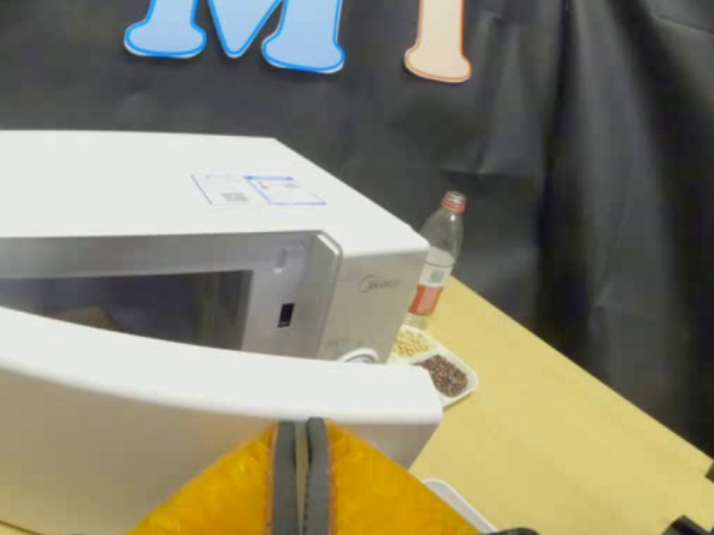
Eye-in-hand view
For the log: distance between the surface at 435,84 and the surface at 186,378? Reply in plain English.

About 83 centimeters apart.

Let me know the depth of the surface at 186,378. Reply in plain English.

Looks like 13 centimeters.

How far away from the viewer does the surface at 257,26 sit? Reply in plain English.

58 centimeters, roughly.

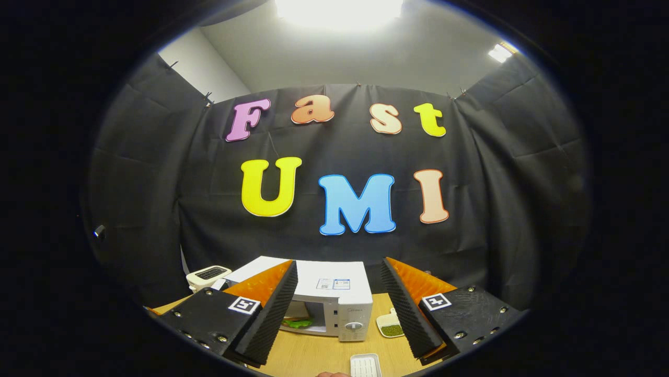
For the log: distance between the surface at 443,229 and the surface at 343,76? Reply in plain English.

About 233 centimeters apart.

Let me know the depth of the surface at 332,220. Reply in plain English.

Looks like 76 centimeters.

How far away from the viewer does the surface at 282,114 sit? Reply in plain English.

84 centimeters, roughly.

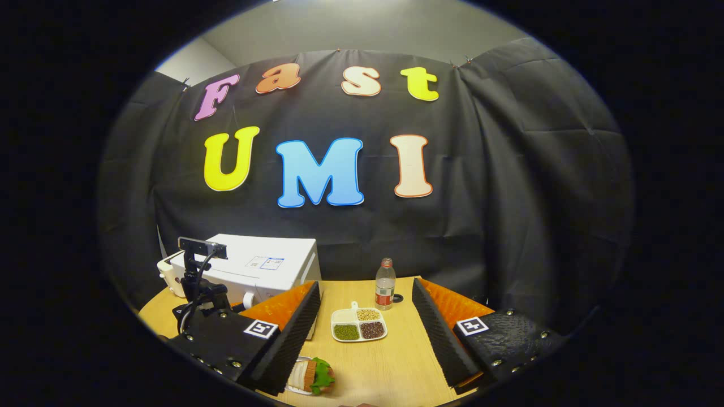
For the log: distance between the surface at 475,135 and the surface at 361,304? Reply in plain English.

About 96 centimeters apart.

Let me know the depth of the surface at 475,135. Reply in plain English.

Looks like 69 centimeters.

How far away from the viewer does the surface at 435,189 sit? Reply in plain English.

75 centimeters, roughly.

